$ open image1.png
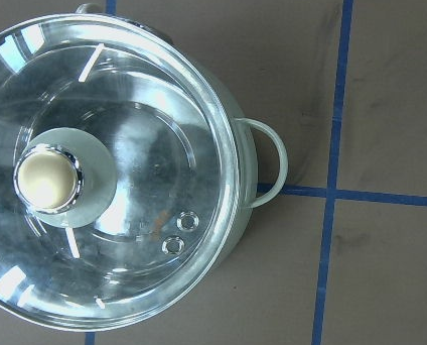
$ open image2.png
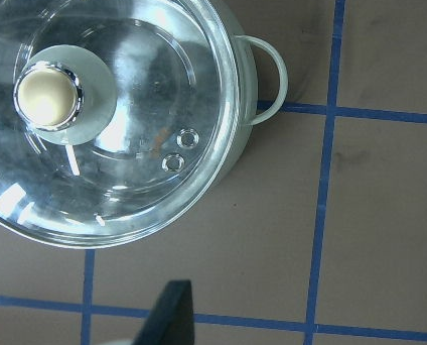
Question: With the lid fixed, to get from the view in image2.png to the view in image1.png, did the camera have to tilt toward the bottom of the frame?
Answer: no

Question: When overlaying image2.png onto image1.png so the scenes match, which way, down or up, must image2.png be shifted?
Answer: down

